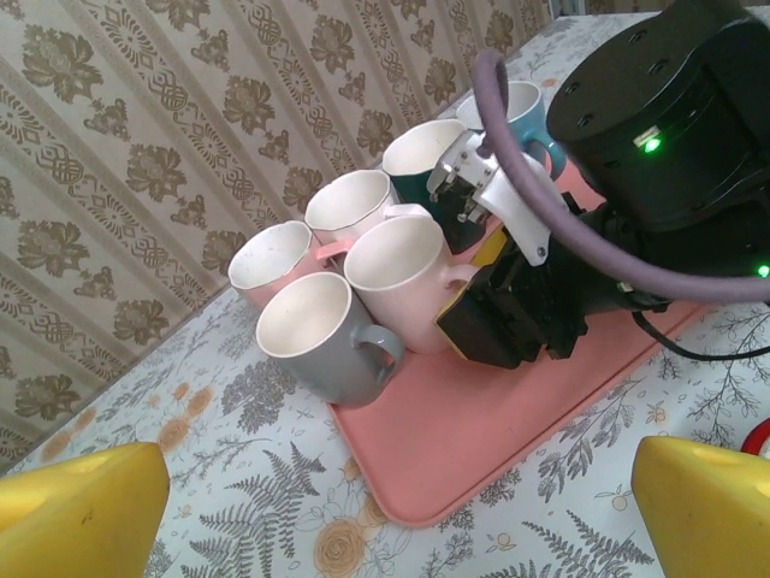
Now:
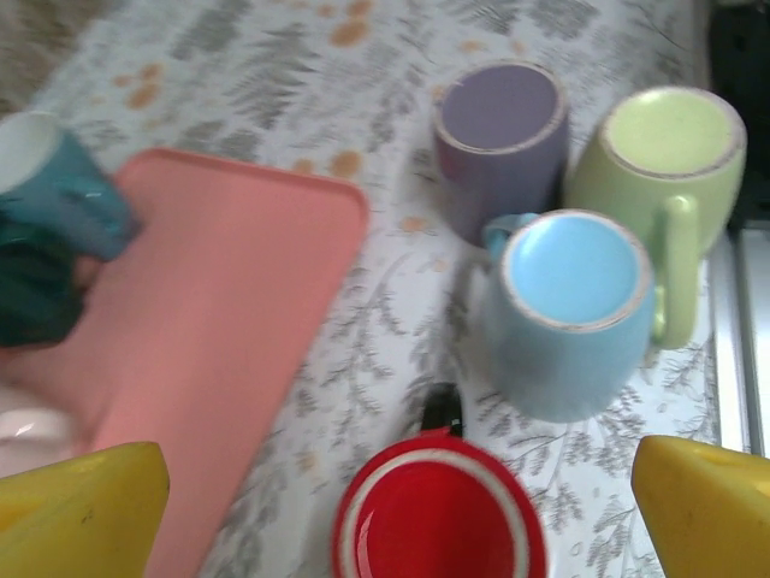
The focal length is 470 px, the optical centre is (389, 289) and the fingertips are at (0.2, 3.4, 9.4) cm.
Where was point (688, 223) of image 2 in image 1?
out of view
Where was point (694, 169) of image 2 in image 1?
out of view
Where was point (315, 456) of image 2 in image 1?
[665, 410]
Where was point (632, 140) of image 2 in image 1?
out of view
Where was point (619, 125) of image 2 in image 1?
out of view
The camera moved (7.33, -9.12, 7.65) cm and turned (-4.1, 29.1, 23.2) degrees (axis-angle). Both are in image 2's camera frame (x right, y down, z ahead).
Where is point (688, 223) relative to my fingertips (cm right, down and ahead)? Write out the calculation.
Same point in image 1: out of view, so can't triangulate
Depth by eye ≈ 20.3 cm
Right of the camera ≈ 13.1 cm
Down from the camera ≈ -2.9 cm
Offset = (right, down, depth) - fingertips = (13.1, -2.9, 20.3) - (0.2, 3.4, 9.4) = (12.9, -6.3, 10.9) cm
Between the fingers? no
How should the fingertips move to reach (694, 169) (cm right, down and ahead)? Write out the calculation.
Same point in image 1: out of view, so can't triangulate
Depth by eye ≈ 19.7 cm
Right of the camera ≈ 13.0 cm
Down from the camera ≈ -5.1 cm
Offset = (right, down, depth) - fingertips = (13.0, -5.1, 19.7) - (0.2, 3.4, 9.4) = (12.8, -8.5, 10.3) cm
Between the fingers? no
